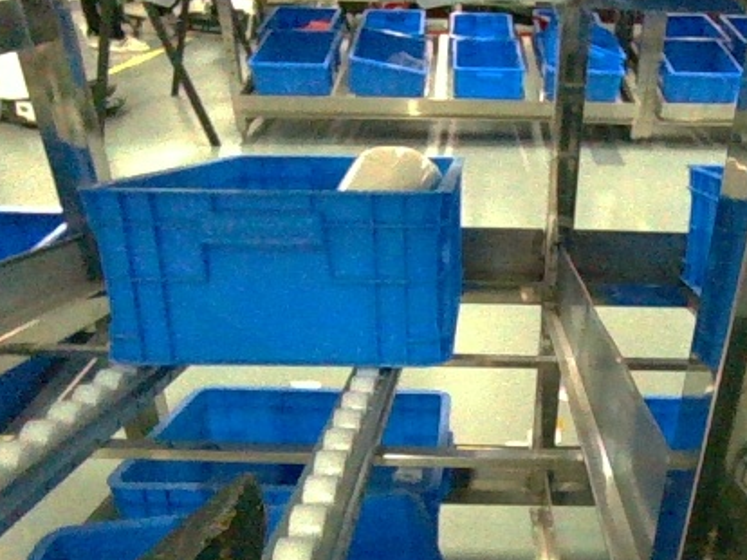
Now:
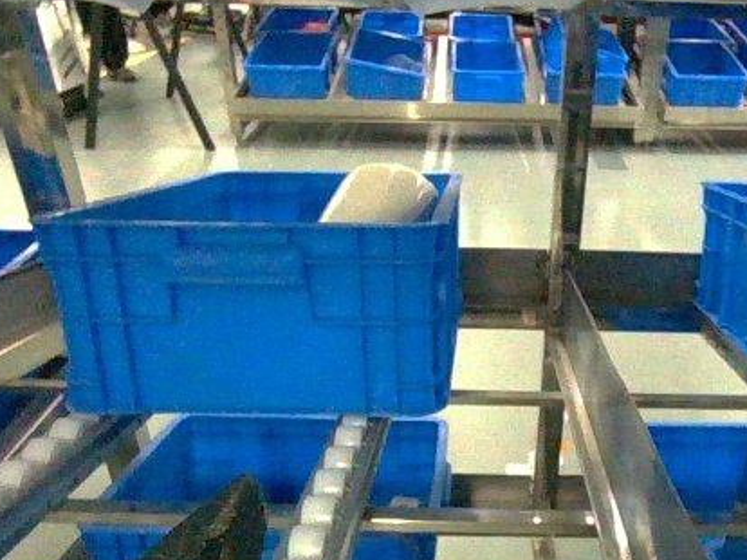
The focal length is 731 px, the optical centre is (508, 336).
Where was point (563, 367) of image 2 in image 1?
[558, 336]
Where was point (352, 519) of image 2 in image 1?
[366, 454]
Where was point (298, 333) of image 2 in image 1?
[317, 291]
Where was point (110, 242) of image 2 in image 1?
[151, 208]
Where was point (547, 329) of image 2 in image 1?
[544, 304]
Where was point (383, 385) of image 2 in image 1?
[394, 338]
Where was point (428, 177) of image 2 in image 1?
[432, 160]
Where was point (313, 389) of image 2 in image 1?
[330, 342]
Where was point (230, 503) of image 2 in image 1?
on the gripper
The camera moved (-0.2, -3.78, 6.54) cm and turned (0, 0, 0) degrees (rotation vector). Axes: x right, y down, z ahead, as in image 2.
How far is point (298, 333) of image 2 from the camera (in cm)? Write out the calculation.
In image 1: (317, 291)
Lens distortion: small
With the camera's turn undone = (317, 291) rotated by (0, 0, 0) degrees = (317, 291)
Shift in y = 291 - 333 = -42 px
Pixels from centre = 291 - 336 = -45 px
Depth = (focal length * move down - pixels from centre * move ahead) / shift = (731 * (-3.78) - (-45) * 6.54) / (-42) = (-2763.18 - (-294.3)) / (-42) = -2468.88 / (-42) = 58.8 cm
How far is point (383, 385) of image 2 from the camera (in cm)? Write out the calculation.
In image 1: (394, 338)
Lens distortion: small
With the camera's turn undone = (394, 338) rotated by (0, 0, 0) degrees = (394, 338)
Shift in y = 338 - 385 = -47 px
Pixels from centre = 338 - 336 = 2 px
Depth = (focal length * move down - pixels from centre * move ahead) / shift = (731 * (-3.78) - 2 * 6.54) / (-47) = (-2763.18 - 13.08) / (-47) = -2776.26 / (-47) = 59.1 cm
